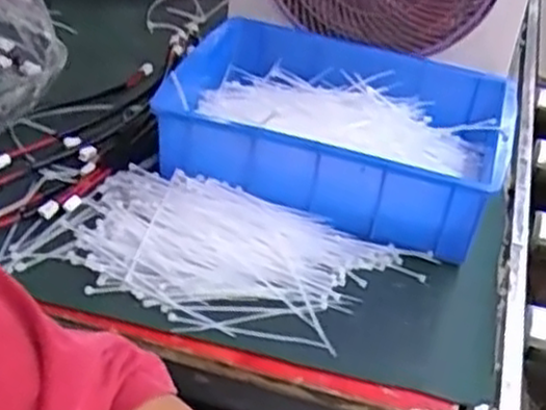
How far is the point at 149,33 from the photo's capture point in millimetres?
940

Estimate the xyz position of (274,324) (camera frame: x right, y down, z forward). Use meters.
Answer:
(0.001, 0.088, 0.581)

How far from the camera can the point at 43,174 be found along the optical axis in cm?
68.7

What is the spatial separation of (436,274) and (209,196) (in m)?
0.198

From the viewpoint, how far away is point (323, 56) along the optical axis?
0.778 m

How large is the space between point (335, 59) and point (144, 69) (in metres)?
0.216

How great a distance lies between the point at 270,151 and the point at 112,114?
22.4 centimetres

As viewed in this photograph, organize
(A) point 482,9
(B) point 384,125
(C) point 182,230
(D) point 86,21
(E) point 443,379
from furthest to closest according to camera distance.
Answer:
(D) point 86,21 > (A) point 482,9 > (B) point 384,125 > (C) point 182,230 > (E) point 443,379

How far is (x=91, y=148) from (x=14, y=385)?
41.8 centimetres

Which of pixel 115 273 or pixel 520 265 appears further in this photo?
pixel 520 265

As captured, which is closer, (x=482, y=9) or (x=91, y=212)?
(x=91, y=212)

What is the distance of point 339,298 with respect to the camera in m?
0.608

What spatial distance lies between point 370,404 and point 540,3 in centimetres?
88.9

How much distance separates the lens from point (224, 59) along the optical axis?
781 mm

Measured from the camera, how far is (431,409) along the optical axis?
1.756 feet

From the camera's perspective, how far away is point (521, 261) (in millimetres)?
691

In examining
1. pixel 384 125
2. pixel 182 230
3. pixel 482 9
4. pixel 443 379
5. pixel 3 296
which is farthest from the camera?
pixel 482 9

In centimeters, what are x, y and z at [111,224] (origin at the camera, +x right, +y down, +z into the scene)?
(-12.9, 1.5, 63.8)

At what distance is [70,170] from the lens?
0.694 meters

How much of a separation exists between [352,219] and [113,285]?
0.198 meters

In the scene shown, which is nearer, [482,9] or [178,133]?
[178,133]

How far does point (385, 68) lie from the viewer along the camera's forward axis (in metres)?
0.763

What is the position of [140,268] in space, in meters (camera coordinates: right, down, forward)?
(-0.100, 0.048, 0.603)
